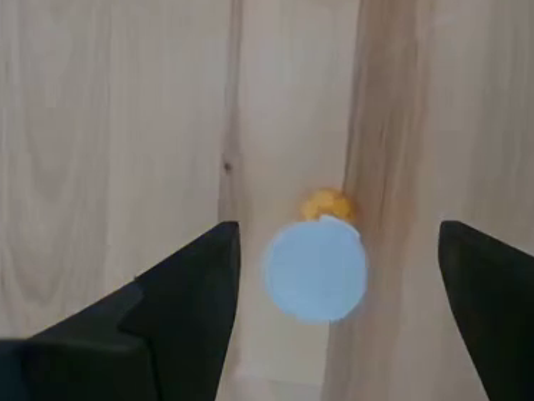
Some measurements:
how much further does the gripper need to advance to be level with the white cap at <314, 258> 0.8 cm in the pointing direction.
